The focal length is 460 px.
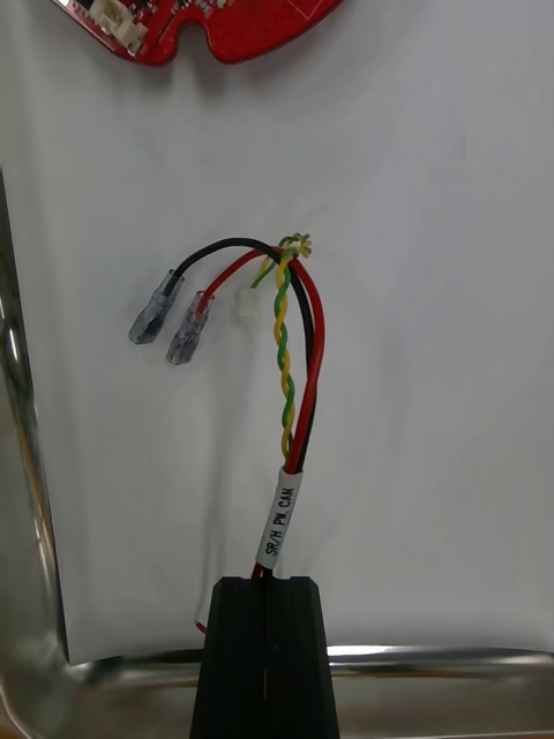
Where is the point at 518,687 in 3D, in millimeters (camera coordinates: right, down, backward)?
(101, 128, -181)

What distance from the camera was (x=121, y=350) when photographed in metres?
0.132

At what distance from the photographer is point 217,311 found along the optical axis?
0.423ft

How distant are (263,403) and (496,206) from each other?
0.086m

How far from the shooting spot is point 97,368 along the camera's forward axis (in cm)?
13.4

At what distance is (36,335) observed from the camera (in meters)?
0.129

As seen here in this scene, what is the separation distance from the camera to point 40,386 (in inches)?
5.31

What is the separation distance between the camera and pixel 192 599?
0.171m

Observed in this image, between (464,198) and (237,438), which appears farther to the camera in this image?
(237,438)

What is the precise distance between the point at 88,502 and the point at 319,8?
150 mm

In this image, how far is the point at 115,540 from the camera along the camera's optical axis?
6.23 inches

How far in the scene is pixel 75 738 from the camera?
0.164 m

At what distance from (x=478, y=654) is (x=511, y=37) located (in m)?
0.216

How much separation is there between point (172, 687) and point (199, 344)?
5.46 inches

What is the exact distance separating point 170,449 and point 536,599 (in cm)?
15.9

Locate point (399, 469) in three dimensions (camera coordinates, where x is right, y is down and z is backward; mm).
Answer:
(45, 34, -154)

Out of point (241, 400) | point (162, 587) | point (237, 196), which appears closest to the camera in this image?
point (237, 196)

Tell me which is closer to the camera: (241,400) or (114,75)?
(114,75)

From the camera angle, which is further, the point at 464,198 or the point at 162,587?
the point at 162,587

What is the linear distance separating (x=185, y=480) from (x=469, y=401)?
9.5 centimetres

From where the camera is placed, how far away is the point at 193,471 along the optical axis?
0.149 m

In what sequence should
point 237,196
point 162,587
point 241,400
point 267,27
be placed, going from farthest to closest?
point 162,587
point 241,400
point 237,196
point 267,27

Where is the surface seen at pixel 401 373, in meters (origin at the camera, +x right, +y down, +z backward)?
(0.041, 0.001, -0.140)
